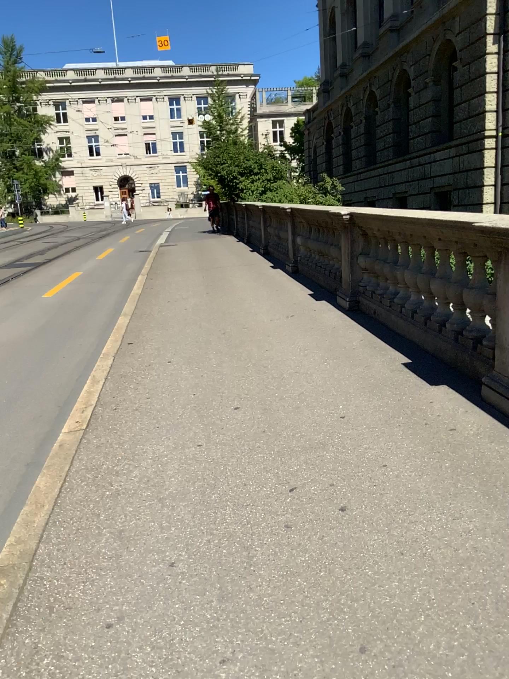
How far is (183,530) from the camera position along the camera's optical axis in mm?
2414

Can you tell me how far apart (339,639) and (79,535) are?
1224 mm

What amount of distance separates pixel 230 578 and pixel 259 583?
0.38ft

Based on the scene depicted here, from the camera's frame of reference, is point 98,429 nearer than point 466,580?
No

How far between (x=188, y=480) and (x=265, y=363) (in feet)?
6.06

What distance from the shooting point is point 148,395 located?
407cm

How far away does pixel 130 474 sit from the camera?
2949mm

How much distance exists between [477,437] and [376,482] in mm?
687

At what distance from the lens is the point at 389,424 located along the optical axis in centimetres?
322

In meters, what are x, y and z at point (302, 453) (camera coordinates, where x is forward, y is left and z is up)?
(3.01, -0.25, -0.62)

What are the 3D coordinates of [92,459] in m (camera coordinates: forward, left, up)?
(3.19, 0.92, -0.69)

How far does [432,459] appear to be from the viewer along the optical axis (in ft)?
9.14

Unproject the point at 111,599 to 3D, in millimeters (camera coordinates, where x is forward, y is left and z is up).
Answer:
(2021, 516, -937)

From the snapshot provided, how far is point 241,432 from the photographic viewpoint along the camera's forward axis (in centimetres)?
336

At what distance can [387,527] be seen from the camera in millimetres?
2295

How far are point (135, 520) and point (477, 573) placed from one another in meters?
1.42

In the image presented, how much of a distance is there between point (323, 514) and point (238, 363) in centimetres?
229

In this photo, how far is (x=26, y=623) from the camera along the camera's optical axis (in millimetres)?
1955

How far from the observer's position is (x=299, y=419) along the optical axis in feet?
11.4
